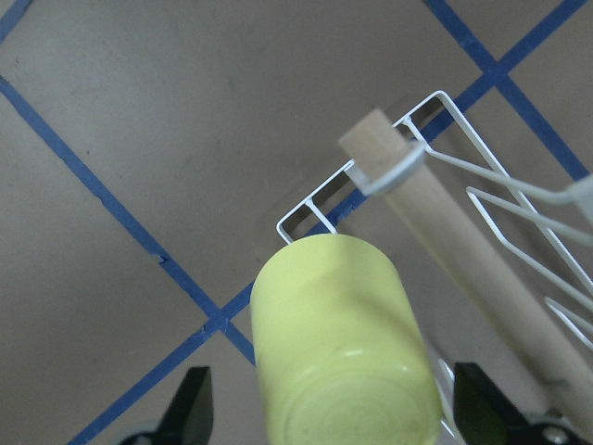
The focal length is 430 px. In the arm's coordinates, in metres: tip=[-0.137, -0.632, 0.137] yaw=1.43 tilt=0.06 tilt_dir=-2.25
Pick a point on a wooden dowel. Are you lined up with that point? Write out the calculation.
Wooden dowel: at (444, 212)
Spot straight below the gripper: (330, 377)
Offset right in the picture ≈ 0.028 m
Offset up in the picture ≈ 0.064 m
Picture right, in the arm's axes = (cos(yaw), sin(yaw)) = (cos(1.43), sin(1.43)) = (0.140, 0.990)
Picture up, in the arm's axes = (-sin(yaw), cos(yaw)) = (-0.990, 0.140)
Move = offset right × picture right + offset up × picture up = 0.028 × (0.140, 0.990) + 0.064 × (-0.990, 0.140) = (-0.059, 0.037) m
Goal = tip + move = (-0.137, -0.632) + (-0.059, 0.037) = (-0.196, -0.595) m
Length of the move = √((-0.059)² + 0.037²) = 0.070 m
Lined up (within 0.02 m)? 0.070 ≥ 0.02, so no
